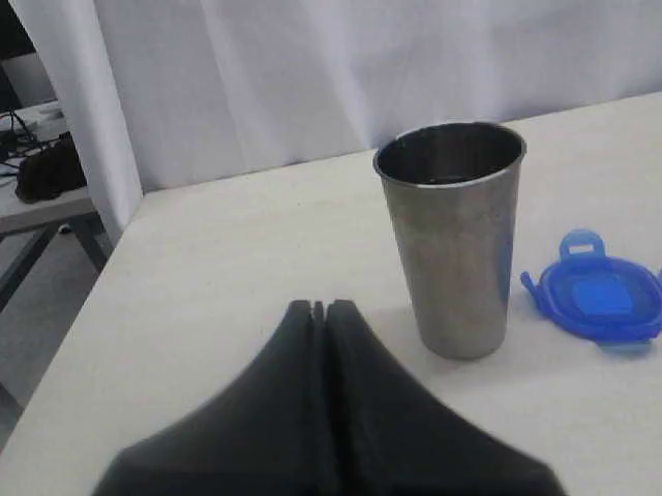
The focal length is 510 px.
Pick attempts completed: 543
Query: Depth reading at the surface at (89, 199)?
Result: About 726mm from the camera.
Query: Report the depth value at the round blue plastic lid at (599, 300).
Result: It's about 375mm away.
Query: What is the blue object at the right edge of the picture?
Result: A round plastic lid
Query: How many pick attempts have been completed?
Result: 543 pick attempts
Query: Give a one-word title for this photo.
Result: Tabletop
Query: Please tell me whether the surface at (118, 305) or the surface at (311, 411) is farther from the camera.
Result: Looks like the surface at (118, 305).
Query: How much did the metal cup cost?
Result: The photo doesn't show what the cup cost, so I can't tell.
